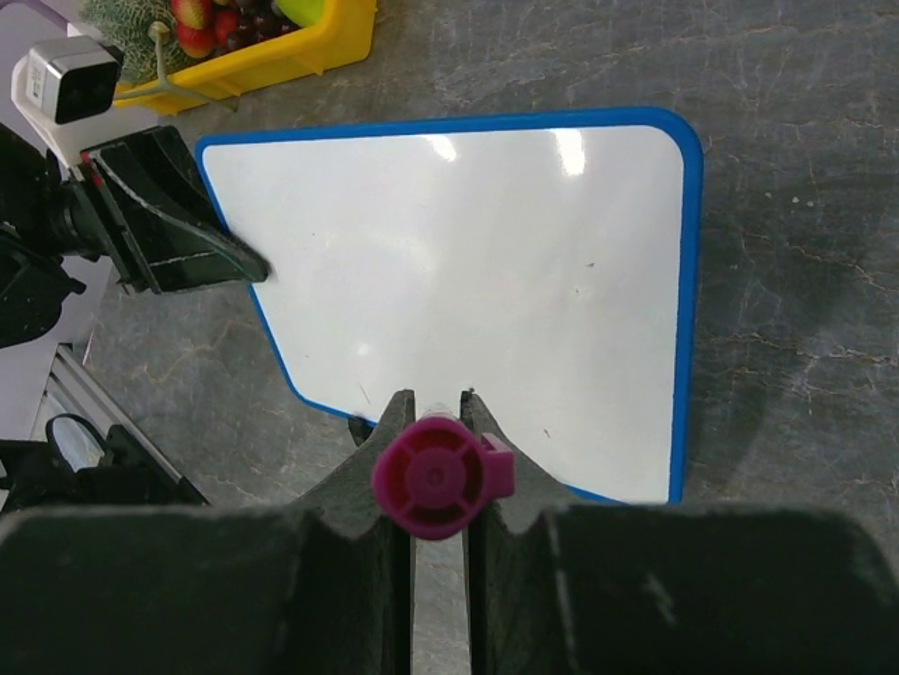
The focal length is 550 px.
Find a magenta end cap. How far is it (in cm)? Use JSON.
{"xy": [438, 474], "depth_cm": 7.6}
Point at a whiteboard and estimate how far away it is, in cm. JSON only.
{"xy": [507, 259], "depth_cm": 25.5}
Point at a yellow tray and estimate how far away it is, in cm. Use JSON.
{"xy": [339, 41], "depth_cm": 45.2}
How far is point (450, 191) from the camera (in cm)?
25.5
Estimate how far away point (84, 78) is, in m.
0.32
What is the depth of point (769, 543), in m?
0.03
